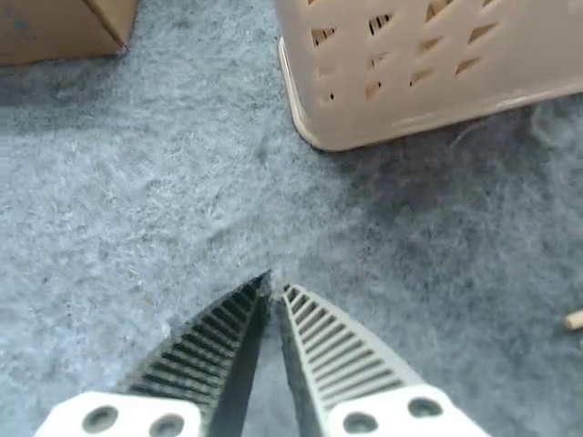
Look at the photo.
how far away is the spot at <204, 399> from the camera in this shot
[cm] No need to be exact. 8
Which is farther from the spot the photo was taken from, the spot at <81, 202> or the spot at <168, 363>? spot at <81, 202>
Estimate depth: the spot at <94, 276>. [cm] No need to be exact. 17
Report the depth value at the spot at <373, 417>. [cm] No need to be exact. 7
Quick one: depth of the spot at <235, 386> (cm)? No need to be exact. 9
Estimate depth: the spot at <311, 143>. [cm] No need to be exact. 17
